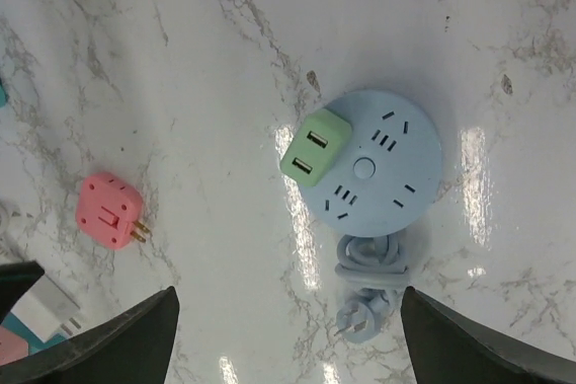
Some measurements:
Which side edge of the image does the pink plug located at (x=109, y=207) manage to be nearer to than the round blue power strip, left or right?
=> left
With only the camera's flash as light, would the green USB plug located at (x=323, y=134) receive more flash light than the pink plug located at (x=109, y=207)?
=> yes
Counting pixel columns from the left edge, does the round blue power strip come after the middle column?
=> yes
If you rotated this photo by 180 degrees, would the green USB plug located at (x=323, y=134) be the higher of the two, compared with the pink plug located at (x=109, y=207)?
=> no
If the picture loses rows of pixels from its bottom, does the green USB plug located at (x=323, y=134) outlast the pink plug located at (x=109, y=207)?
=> yes
